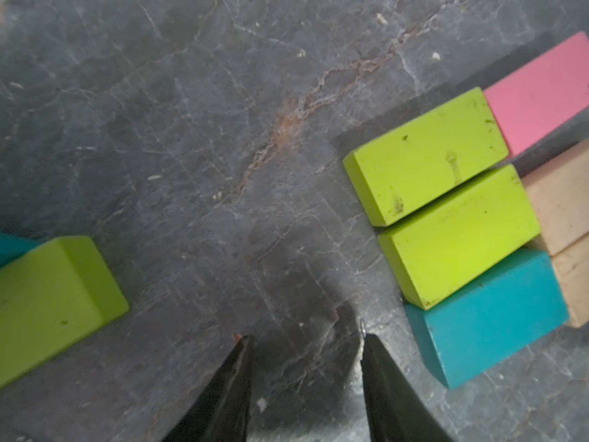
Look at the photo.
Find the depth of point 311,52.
4.1 in
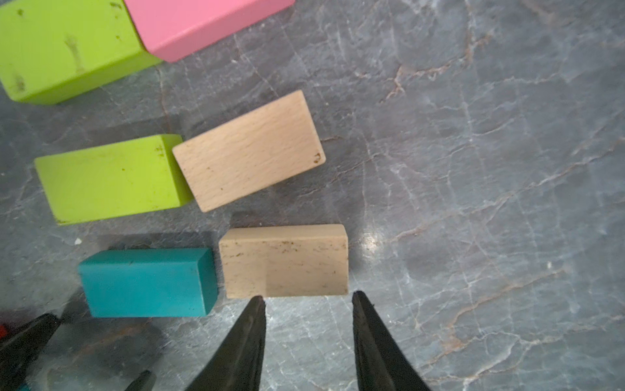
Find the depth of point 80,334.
5.3 in
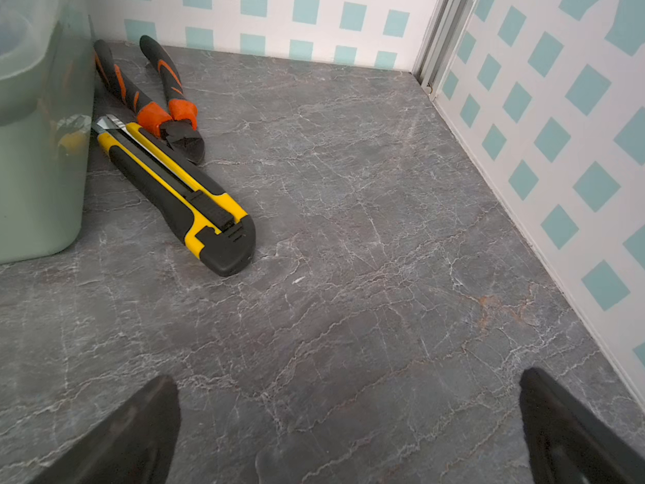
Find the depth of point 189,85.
12.9 in
